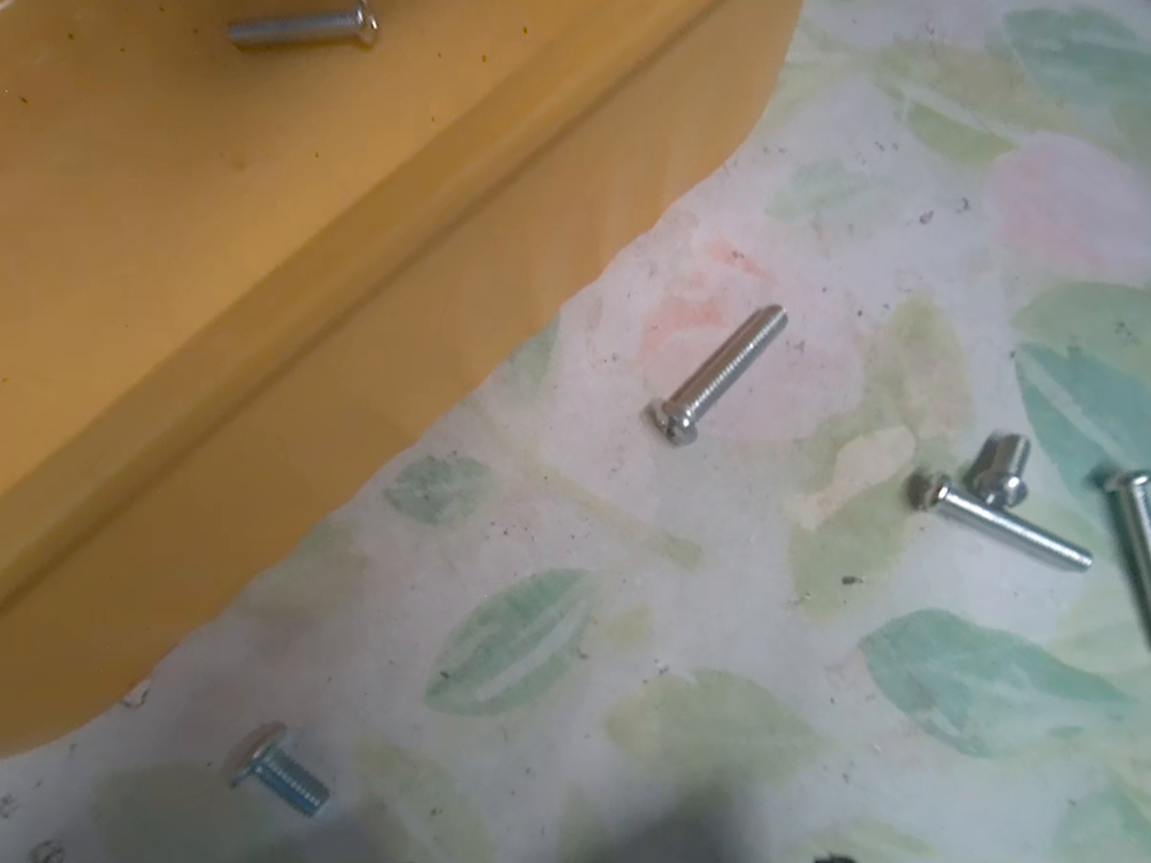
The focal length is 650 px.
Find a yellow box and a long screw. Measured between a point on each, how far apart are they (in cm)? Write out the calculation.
Yellow box: pixel (121, 273), depth ≈ 13.4 cm
Long screw: pixel (674, 412), depth ≈ 12.4 cm
Difference across the image ≈ 11.7 cm
Depth difference = 13.4 - 12.4 = 1.0 cm
Straight-line distance = √(difference across the image² + depth difference²) = √(11.7² + 1.0²) = 11.7 cm
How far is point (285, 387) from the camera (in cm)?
8.3
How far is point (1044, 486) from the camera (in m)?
0.13
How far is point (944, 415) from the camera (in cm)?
12.9
